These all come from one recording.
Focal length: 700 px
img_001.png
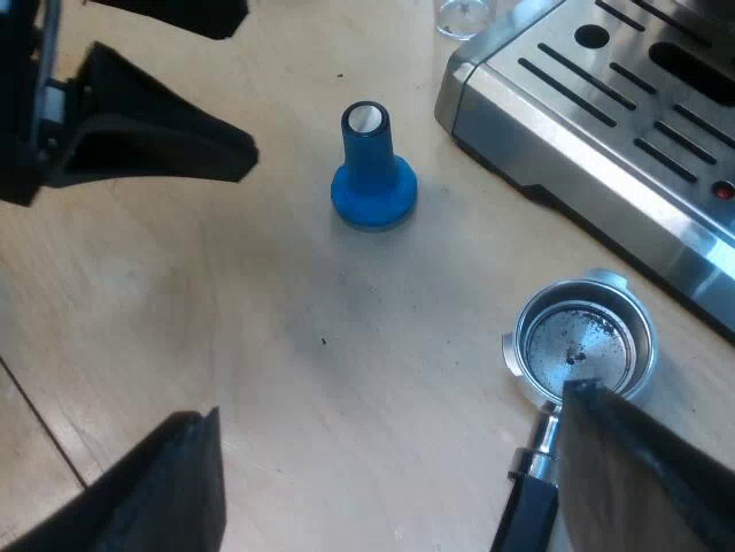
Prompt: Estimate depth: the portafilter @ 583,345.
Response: 0.319 m

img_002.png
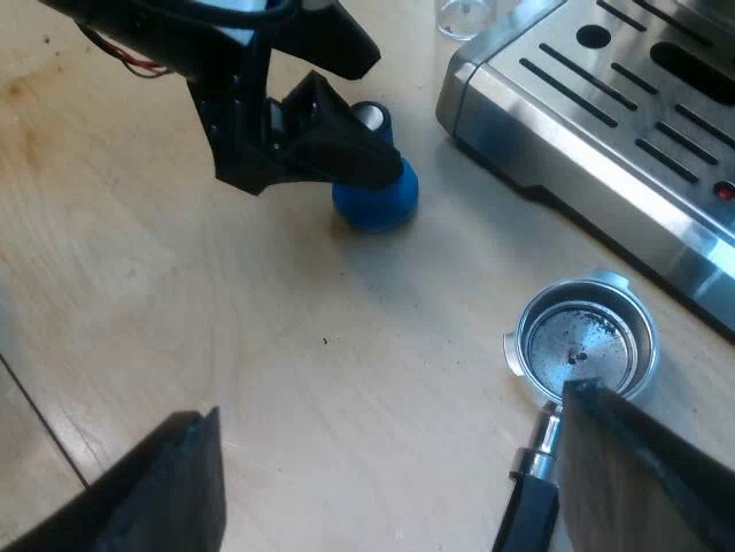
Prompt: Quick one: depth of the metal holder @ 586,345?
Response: 0.319 m

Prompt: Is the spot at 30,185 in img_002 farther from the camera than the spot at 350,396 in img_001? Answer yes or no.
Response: Yes

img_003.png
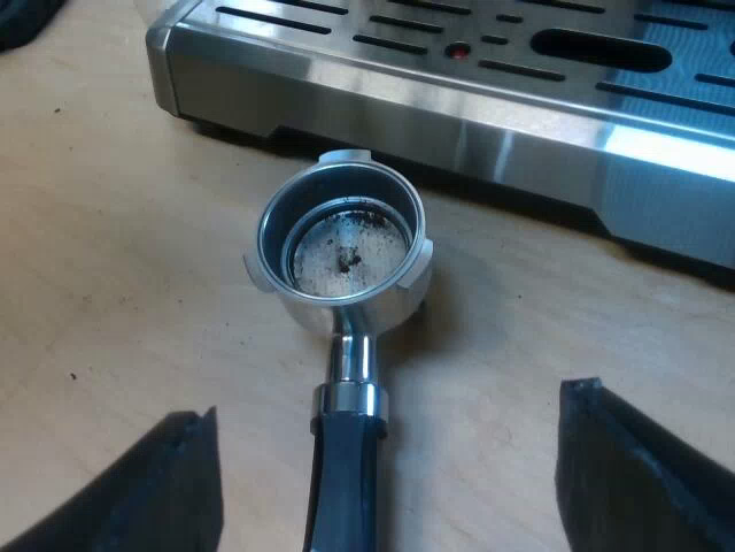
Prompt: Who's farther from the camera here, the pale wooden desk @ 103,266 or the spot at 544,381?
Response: The pale wooden desk @ 103,266

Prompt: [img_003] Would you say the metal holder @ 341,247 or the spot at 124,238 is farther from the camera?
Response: The spot at 124,238

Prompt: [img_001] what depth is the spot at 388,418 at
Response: 0.359 m

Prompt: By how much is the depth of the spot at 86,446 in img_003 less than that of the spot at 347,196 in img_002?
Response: 0.112 m

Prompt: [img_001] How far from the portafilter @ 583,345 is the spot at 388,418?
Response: 0.104 m

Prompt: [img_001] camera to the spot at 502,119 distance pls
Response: 0.382 m

